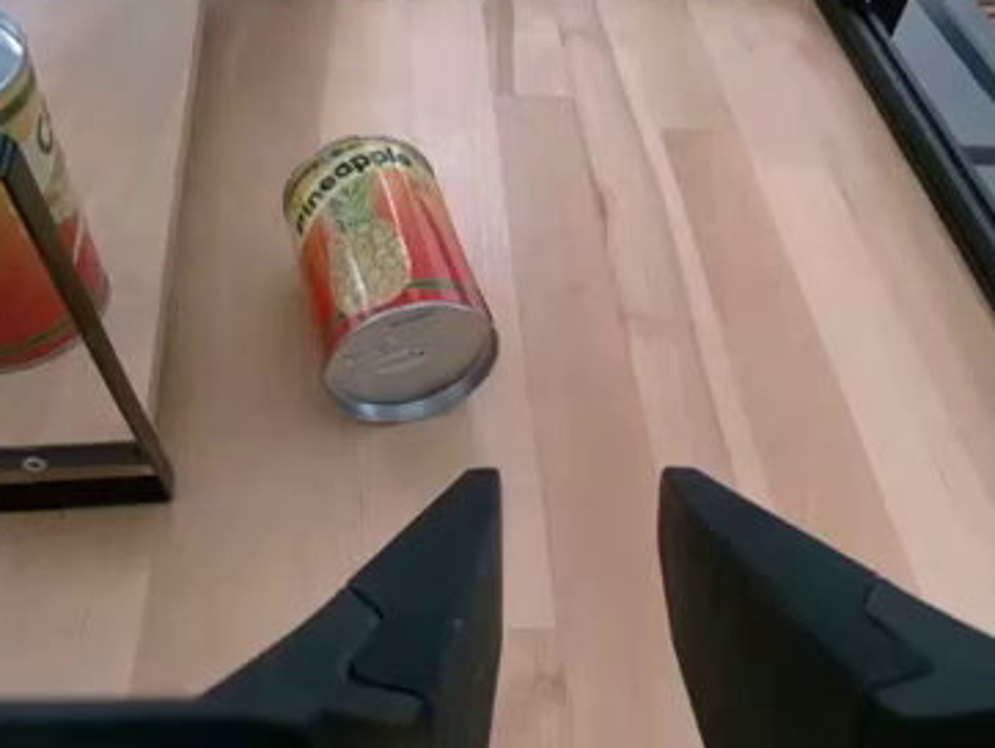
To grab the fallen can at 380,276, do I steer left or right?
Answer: Left, that's it.
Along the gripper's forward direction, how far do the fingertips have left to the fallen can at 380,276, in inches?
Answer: 8.4 inches forward.
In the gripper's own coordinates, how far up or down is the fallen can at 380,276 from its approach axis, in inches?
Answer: Move 1.1 inches down.
